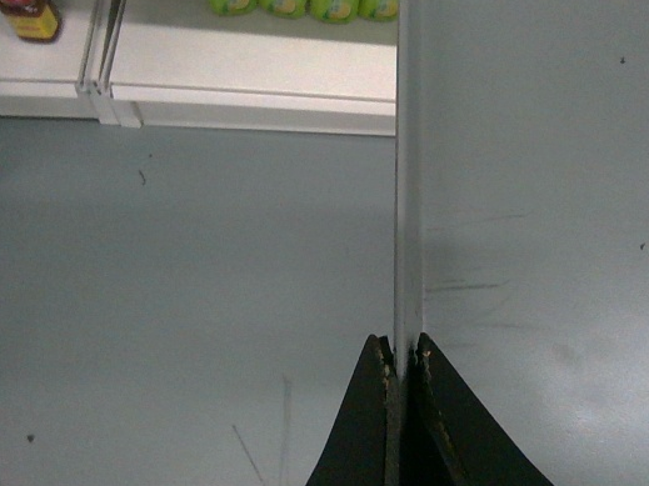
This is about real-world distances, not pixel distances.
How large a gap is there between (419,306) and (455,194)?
0.03 meters

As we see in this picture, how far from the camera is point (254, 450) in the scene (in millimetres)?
864

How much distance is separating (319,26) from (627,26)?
0.96m

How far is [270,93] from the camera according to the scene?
964 mm

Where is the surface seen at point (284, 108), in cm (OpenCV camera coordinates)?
(-7.4, -25.7, 96.3)

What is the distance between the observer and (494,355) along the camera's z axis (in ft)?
0.34

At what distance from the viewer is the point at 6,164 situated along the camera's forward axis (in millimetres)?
1044

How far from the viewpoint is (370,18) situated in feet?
3.32

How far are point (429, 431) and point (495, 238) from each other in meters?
0.05

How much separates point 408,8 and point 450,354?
84mm

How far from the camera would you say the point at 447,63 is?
0.13 metres

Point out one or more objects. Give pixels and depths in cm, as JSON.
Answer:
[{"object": "tray", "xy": [564, 179], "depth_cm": 12.0}]

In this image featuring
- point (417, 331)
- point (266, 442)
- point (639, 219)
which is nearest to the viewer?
point (417, 331)

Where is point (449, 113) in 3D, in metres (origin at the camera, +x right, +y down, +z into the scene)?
(0.031, -0.032, 0.123)

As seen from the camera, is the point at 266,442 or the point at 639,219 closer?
the point at 639,219

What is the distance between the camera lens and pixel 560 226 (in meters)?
0.12

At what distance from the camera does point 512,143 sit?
121 mm

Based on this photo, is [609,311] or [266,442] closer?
[609,311]
